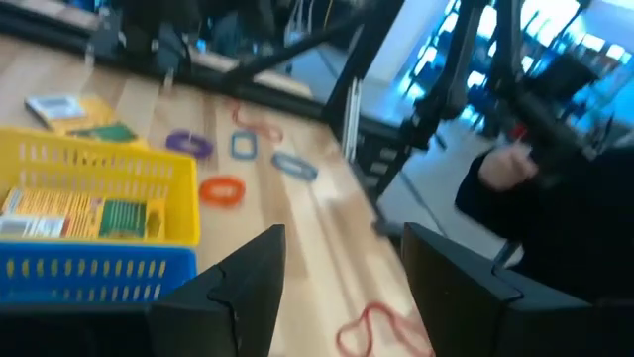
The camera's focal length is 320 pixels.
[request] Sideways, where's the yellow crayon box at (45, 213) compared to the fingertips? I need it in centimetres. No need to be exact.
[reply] 23 centimetres left.
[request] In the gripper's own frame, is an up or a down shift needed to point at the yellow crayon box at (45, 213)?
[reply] Down.
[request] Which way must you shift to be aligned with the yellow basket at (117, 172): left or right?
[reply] Left.
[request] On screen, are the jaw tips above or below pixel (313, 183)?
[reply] Below.
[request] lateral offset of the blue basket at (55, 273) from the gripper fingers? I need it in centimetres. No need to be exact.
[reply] 18 centimetres left.
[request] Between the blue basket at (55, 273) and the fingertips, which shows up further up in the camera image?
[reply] The fingertips.
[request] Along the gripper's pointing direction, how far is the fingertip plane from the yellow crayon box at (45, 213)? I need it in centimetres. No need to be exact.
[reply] 13 centimetres.
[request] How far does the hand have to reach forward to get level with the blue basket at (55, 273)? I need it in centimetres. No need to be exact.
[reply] 7 centimetres.
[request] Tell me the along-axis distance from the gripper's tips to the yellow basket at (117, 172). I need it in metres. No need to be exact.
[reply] 0.19 metres.
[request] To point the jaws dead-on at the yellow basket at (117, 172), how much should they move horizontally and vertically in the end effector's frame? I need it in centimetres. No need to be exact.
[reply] 20 centimetres left, 4 centimetres down.
